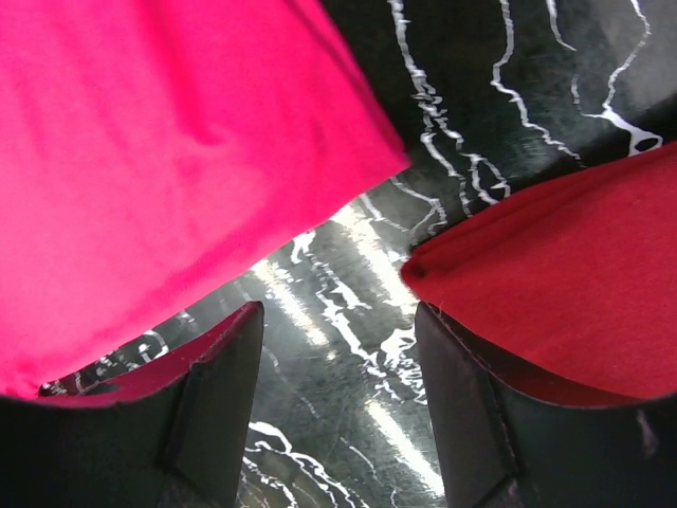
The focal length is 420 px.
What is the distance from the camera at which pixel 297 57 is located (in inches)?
6.64

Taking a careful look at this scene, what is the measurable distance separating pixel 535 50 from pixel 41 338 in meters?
0.380

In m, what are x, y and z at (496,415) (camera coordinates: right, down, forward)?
(0.028, 0.028, 0.074)

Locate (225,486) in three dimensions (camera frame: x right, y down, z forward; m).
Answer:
(-0.029, 0.057, 0.104)

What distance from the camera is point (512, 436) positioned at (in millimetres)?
67

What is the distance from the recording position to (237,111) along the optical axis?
0.612 feet

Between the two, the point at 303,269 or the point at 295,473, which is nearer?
the point at 303,269

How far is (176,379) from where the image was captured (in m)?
0.081

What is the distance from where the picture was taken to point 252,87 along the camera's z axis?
18.0 centimetres

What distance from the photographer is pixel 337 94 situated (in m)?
0.170

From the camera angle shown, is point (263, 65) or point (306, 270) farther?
point (306, 270)

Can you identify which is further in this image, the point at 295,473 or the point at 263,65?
the point at 295,473

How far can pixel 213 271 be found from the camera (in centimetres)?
23.8

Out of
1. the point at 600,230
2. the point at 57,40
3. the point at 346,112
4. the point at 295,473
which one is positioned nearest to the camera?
the point at 600,230

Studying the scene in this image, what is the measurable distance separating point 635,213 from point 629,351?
71 millimetres

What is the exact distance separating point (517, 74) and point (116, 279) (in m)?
0.253

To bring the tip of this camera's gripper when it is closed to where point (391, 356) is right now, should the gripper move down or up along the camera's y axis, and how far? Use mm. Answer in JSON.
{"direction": "down", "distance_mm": 37}

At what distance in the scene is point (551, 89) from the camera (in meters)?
0.152

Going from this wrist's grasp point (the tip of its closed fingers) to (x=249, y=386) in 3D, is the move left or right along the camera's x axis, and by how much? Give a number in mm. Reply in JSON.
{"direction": "left", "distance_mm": 28}

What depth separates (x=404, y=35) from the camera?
0.157 meters

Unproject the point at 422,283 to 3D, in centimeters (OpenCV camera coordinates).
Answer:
(3.5, 1.1, 18.2)

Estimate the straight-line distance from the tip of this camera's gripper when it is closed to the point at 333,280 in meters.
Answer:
0.074

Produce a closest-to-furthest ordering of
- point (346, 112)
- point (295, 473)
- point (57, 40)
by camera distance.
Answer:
point (346, 112) → point (57, 40) → point (295, 473)

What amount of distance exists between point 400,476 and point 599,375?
166 millimetres

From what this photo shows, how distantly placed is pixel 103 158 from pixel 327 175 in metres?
0.127

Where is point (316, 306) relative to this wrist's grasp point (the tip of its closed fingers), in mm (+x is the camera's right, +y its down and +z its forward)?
(-13, 8, 86)

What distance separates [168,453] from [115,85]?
0.190m
